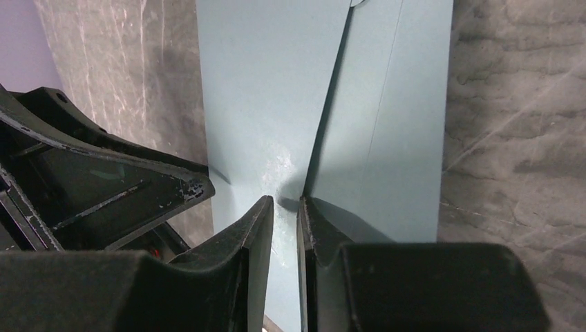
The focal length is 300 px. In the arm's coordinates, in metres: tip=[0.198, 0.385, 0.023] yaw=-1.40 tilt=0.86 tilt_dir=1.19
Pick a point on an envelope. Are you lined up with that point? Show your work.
Envelope: pixel (229, 83)
Where the gripper would land if lowered vertically: (296, 197)
Gap right in the image ~ -0.048 m
Gap up in the image ~ 0.051 m
Image right, in the arm's axes = (cos(yaw), sin(yaw)) = (cos(-1.40), sin(-1.40)) = (0.170, -0.985)
Image up, in the arm's axes = (-sin(yaw), cos(yaw)) = (0.985, 0.170)
Move = gap right * image right + gap up * image up = -0.048 * (0.170, -0.985) + 0.051 * (0.985, 0.170) = (0.042, 0.056) m
Target = tip + move = (0.198, 0.385) + (0.042, 0.056) = (0.240, 0.441) m
Distance to move = sqrt(0.042**2 + 0.056**2) = 0.070 m
Lined up (within 0.02 m)? 0.070 >= 0.02, so no
